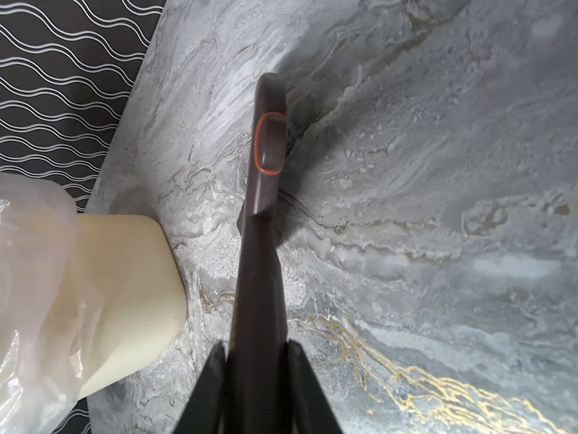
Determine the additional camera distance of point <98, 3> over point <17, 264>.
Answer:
15.8 cm.
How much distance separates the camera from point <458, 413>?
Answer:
18.0 cm.
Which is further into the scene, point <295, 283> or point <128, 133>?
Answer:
Point <128, 133>.
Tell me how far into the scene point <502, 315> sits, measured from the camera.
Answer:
16.5 cm.
